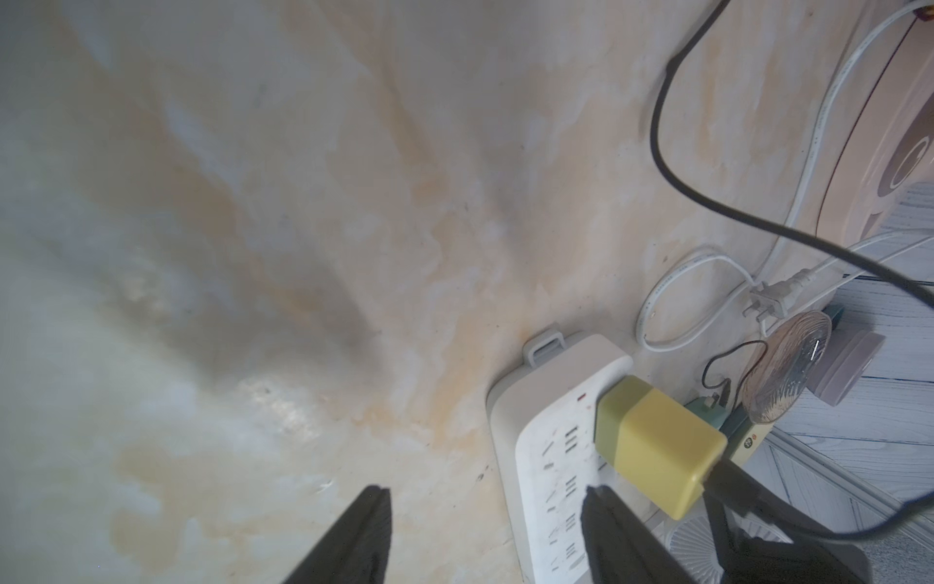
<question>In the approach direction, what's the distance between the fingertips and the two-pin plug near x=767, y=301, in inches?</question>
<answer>7.3 in or so.</answer>
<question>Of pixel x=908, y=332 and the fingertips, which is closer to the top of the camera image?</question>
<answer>Pixel x=908, y=332 is nearer the top of the camera image than the fingertips.</answer>
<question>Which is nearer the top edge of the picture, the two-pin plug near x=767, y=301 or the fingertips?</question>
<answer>The two-pin plug near x=767, y=301 is closer to the top edge than the fingertips.</answer>
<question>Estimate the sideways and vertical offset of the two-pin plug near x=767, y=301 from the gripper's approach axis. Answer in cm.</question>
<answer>Go 25.2 cm to the right and 3.8 cm down.</answer>
